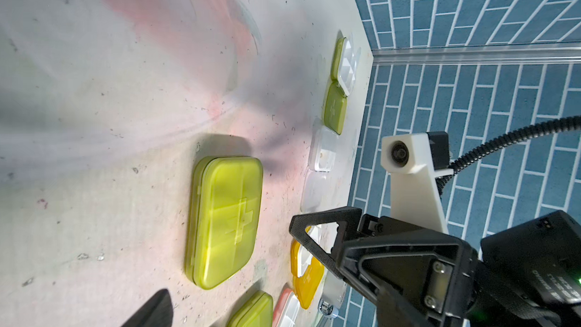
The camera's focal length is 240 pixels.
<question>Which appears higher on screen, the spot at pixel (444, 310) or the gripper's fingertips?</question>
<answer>the gripper's fingertips</answer>
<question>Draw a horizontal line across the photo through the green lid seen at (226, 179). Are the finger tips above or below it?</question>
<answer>below</answer>
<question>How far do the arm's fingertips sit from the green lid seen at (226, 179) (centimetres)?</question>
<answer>10.2 cm</answer>
